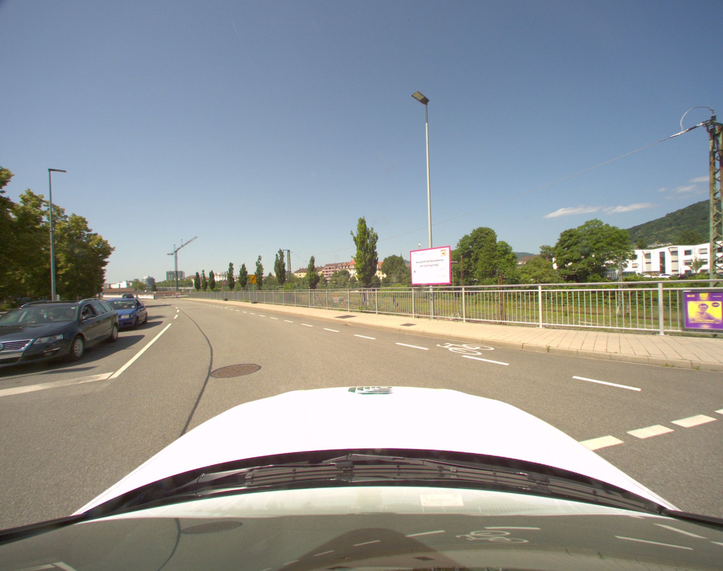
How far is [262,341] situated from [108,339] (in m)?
5.46

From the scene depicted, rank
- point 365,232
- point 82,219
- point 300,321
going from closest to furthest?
1. point 300,321
2. point 365,232
3. point 82,219

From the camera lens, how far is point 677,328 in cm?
637

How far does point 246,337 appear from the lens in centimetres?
871

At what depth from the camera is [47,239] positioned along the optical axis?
13967 millimetres

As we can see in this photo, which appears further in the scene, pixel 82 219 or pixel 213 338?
pixel 82 219

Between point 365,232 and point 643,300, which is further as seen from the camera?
point 365,232

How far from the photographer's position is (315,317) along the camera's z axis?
14.4 metres

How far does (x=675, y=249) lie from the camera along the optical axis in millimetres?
79234

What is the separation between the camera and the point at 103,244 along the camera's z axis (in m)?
30.2

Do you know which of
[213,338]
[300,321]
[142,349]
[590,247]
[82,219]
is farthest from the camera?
[590,247]

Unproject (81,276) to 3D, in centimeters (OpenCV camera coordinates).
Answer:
(-2834, -72, 2693)

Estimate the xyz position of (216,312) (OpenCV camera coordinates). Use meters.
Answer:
(-10.75, 2.05, 19.43)

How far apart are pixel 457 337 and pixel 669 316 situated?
4.85 metres

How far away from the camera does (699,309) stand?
6.22 metres

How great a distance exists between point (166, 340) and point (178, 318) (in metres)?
8.54

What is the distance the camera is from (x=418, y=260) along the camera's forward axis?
11801 millimetres

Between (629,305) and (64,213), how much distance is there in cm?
4418

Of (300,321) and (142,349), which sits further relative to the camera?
(300,321)

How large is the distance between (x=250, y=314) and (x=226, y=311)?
4.82 metres

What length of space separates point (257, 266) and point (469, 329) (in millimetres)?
29748

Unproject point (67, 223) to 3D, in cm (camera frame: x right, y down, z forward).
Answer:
(-2992, -596, 2710)

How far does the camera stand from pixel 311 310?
17.4 metres
